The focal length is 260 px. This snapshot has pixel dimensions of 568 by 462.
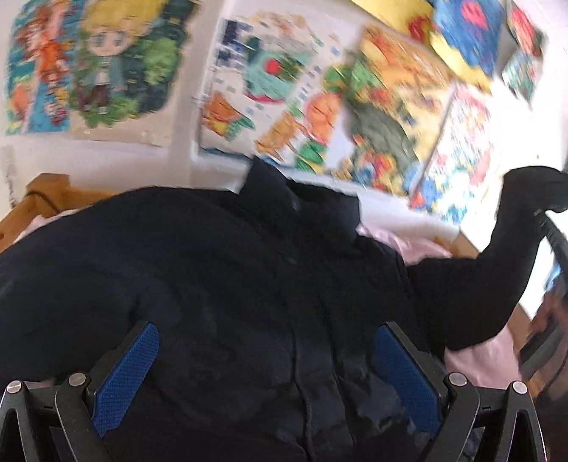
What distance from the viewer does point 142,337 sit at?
0.293 ft

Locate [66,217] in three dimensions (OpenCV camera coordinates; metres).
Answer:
(-0.273, -0.023, 0.248)

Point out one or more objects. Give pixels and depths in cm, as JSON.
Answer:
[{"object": "bed", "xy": [479, 356], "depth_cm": 34.5}]

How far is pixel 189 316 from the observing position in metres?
0.262

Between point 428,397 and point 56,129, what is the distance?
27.24 inches

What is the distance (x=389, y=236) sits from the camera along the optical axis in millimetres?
580

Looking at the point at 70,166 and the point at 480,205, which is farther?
the point at 480,205

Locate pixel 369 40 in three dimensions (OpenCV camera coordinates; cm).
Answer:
(17.7, -38.5, 40.5)

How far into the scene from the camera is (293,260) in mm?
393

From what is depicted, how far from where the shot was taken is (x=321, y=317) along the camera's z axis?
0.343m

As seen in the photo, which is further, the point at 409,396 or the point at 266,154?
the point at 266,154

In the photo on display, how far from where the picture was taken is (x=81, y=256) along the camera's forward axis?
0.214 m

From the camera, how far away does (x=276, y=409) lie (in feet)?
0.730

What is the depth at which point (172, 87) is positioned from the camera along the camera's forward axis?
1.340 ft

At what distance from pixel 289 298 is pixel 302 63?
16.41 inches

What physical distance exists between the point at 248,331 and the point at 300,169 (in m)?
0.363

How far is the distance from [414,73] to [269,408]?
64.7 cm

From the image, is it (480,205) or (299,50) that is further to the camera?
(480,205)
